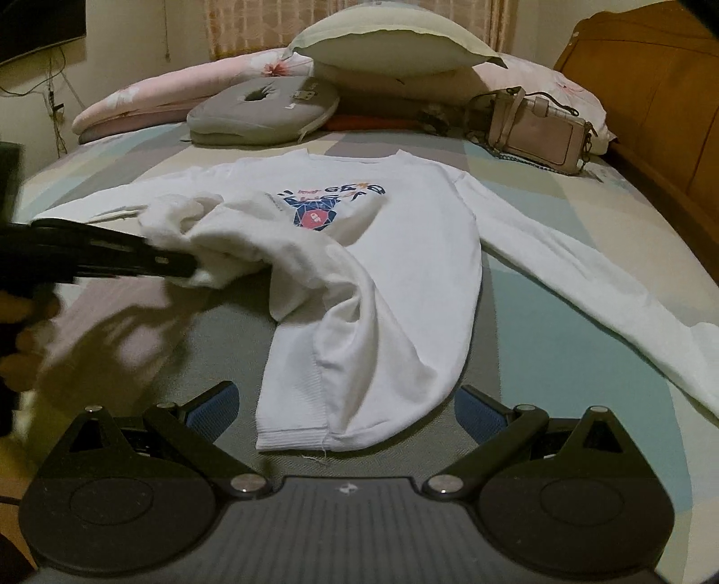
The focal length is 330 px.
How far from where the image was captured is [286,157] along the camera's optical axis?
0.497 metres

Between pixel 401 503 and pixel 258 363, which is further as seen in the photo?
pixel 258 363

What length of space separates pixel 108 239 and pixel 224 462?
0.152m

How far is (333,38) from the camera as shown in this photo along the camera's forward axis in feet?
1.595

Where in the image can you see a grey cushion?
(265, 110)

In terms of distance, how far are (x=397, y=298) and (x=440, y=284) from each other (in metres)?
0.042

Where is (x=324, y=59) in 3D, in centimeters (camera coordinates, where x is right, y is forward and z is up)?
(-5.0, 56.9, 53.2)

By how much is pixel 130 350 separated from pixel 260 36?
2.676 metres

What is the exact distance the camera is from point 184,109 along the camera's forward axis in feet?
2.700

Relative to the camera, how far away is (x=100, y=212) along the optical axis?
40.0 cm

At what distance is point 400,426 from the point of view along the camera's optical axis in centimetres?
18.0

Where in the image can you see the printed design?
(330,205)

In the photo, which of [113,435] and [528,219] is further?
[528,219]

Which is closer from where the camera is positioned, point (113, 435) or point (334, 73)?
point (113, 435)

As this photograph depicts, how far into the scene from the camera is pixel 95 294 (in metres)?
0.276

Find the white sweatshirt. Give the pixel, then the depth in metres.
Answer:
(395, 270), 0.281 metres

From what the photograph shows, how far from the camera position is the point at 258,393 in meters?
0.202

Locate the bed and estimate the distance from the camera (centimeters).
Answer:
(561,315), 24.8 centimeters

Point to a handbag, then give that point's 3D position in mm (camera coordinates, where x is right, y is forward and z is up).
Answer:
[534, 130], at (379, 532, 362)

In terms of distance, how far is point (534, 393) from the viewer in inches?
7.73

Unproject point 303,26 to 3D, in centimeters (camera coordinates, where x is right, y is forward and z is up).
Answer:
(-32.1, 175.2, 203.1)
